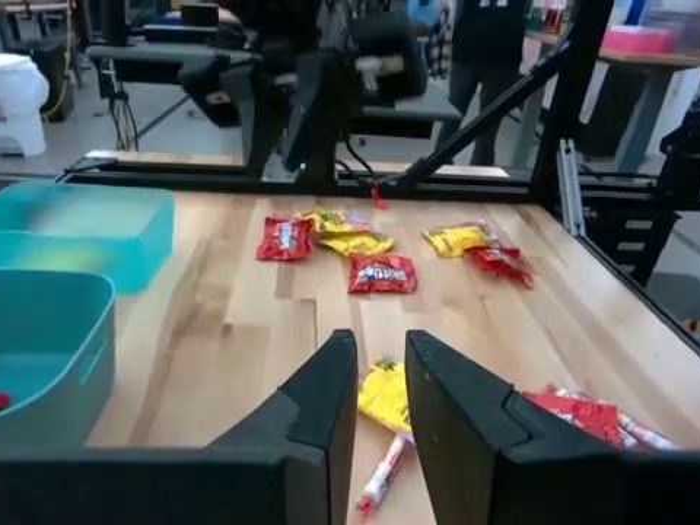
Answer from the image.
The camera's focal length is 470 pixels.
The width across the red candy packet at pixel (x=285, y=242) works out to 6 cm.
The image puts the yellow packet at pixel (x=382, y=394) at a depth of 35 cm.
